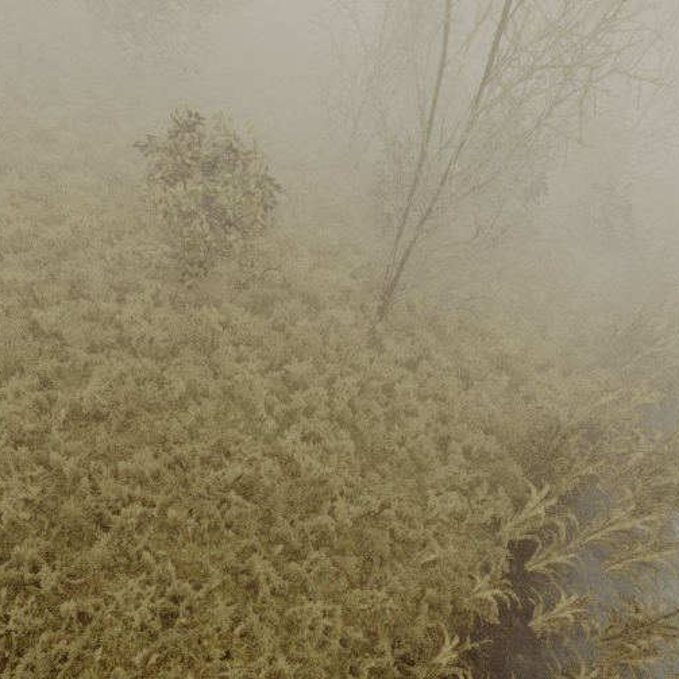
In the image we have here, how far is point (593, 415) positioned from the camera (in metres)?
9.78

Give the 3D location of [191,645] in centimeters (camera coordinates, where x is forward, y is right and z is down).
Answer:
(493, -173, 357)

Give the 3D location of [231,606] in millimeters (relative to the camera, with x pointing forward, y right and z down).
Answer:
(5072, -1292, 3189)

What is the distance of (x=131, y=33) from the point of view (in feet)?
45.3

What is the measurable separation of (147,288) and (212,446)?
12.0ft

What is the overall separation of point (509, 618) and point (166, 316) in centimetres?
729

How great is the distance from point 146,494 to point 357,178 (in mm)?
12690

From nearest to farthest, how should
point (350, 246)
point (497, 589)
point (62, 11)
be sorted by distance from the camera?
point (497, 589), point (350, 246), point (62, 11)

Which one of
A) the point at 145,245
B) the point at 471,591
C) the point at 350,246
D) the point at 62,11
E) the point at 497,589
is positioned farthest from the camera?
the point at 62,11

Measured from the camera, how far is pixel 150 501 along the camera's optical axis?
5.82 m

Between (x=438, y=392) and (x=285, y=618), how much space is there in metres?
4.98

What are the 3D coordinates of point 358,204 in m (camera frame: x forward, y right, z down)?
(14.33, 0.61, -4.44)

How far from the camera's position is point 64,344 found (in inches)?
286

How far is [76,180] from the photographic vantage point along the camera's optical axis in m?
10.0

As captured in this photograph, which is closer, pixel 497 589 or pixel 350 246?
pixel 497 589

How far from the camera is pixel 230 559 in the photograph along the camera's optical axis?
5.45m

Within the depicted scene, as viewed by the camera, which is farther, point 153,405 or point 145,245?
point 145,245

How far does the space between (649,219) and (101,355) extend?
22.4 meters

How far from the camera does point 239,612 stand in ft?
17.5

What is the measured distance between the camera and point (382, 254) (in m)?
12.3

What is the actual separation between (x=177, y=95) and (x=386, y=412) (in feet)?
49.1

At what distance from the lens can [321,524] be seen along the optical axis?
246 inches

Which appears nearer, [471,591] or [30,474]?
[30,474]
